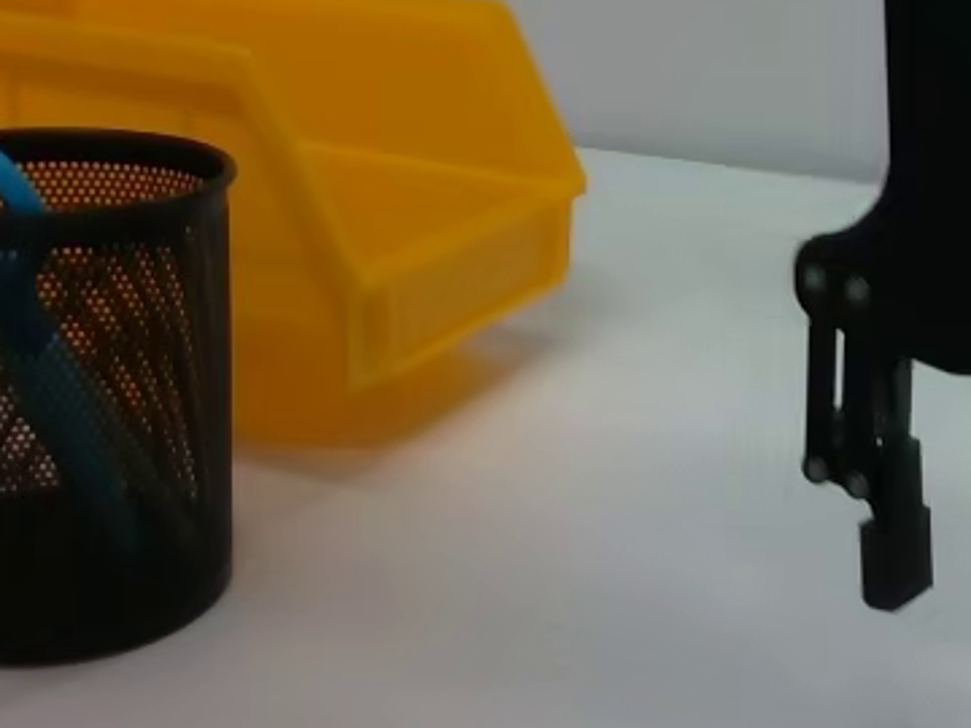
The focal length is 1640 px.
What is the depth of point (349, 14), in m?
0.582
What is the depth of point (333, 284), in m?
0.448
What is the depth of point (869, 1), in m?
0.851
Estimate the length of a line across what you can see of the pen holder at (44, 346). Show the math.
Real span ≈ 12.9 cm
Edge pixels: (48, 130), (48, 661)
Span in pixels = 661 - 130 = 531 px
